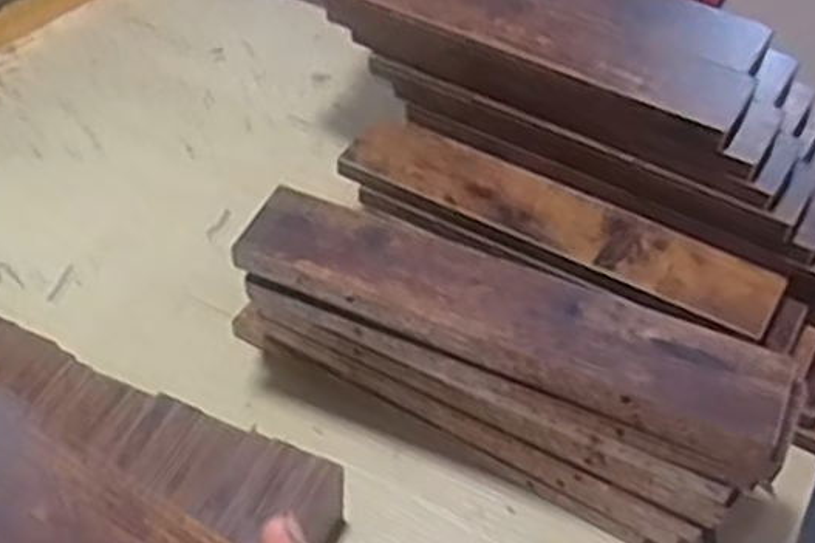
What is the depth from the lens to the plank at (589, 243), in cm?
68.0
